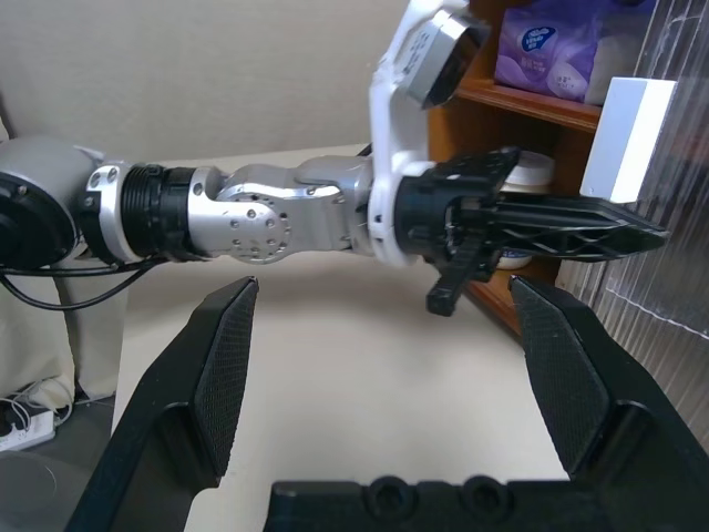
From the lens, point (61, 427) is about 106.2 centimeters away.
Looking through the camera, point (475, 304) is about 37.8 centimeters away.
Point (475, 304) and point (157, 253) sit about 25.4 centimeters from each other.
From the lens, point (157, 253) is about 27.2 centimeters away.
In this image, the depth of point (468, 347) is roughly 33.2 centimeters.
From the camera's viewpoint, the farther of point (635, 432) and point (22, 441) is point (22, 441).
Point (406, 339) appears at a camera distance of 34.1 centimeters.
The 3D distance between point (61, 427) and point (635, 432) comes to 129.6 centimeters.
